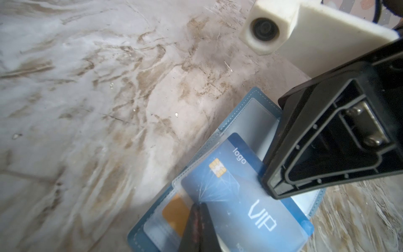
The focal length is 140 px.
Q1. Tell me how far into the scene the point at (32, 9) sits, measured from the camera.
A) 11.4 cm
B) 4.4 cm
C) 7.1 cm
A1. A)

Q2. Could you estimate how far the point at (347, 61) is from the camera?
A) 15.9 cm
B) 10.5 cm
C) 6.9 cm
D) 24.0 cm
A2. B)

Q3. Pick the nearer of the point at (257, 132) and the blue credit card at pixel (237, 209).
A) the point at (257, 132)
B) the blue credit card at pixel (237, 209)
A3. B)

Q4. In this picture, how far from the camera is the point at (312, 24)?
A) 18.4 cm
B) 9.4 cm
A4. B)

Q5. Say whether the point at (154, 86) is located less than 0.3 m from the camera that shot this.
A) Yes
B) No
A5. A)

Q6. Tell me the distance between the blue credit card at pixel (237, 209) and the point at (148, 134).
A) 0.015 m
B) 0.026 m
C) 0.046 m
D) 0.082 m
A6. D)

